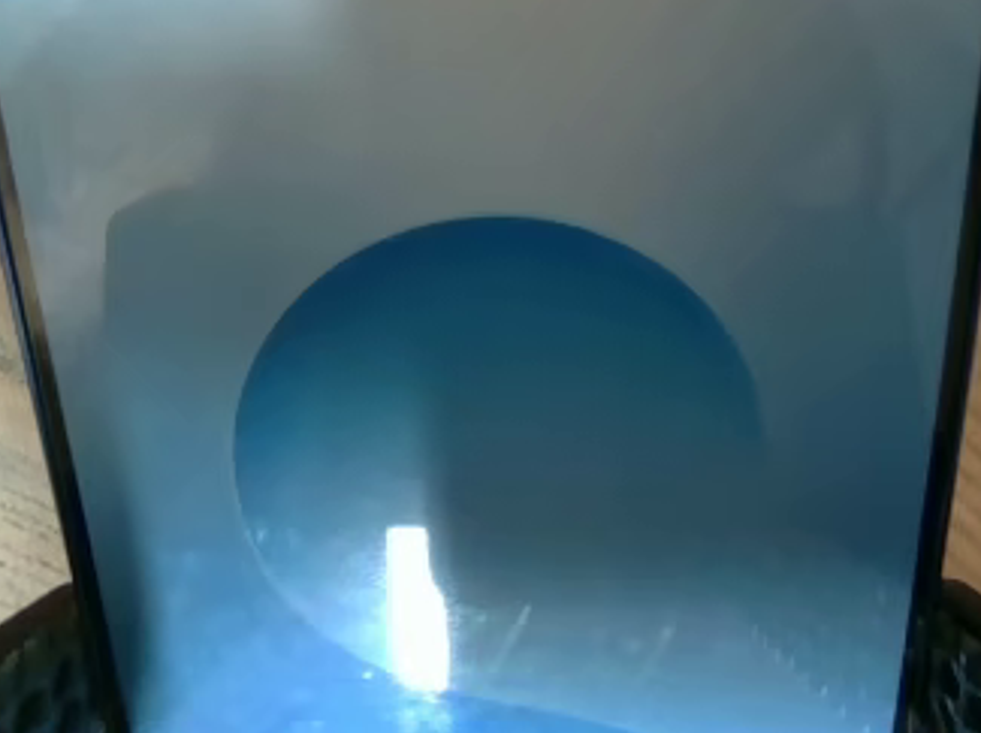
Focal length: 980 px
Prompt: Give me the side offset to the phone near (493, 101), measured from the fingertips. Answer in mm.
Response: Right: 1 mm

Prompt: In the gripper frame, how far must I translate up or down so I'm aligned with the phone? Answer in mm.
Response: Up: 54 mm

